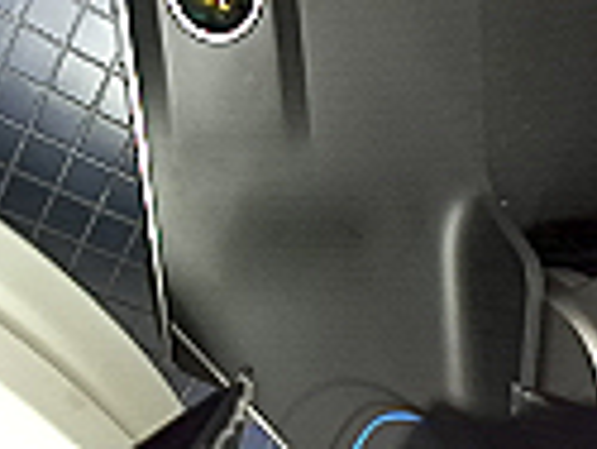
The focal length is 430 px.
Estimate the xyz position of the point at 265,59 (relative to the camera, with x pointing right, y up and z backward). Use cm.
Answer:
(-2.0, 9.7, -25.3)

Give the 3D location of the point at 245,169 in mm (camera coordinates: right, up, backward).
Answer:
(-32, 33, -263)

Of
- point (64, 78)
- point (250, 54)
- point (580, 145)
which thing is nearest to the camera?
point (250, 54)

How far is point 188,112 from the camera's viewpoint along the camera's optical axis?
0.817 feet

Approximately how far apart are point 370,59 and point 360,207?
0.09m

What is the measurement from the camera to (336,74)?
0.884ft

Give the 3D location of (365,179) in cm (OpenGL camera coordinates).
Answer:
(4.4, 3.0, -28.1)

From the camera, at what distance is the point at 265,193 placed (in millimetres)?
267

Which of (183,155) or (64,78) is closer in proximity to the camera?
(183,155)

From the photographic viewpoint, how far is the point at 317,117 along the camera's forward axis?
0.27m

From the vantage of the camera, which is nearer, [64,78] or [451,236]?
[451,236]

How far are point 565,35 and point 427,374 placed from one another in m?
0.27

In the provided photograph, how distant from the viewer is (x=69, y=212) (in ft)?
1.74

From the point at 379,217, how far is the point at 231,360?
0.443ft

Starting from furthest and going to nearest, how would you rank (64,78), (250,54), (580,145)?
(64,78), (580,145), (250,54)

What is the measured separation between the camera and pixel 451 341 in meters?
0.30

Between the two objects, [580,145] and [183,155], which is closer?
[183,155]

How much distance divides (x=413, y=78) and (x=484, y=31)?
0.08 m

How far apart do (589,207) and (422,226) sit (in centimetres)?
16.8

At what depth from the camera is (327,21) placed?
0.26m

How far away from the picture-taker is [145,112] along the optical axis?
24.4 cm

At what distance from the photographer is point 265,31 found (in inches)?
9.82

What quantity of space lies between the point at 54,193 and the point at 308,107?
39.9 cm
